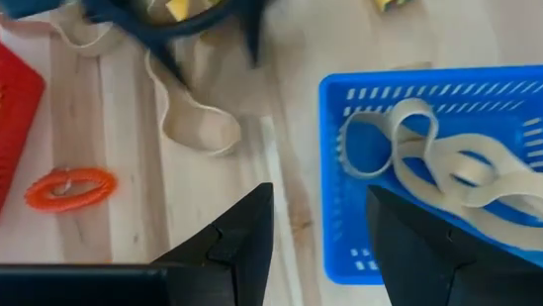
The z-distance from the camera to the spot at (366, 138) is 227 mm.
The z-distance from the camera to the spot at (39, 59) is 277 mm.
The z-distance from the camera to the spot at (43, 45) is 279 mm.
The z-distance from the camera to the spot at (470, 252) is 61 mm.
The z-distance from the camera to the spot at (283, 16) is 254 mm.
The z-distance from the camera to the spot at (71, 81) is 269 mm.
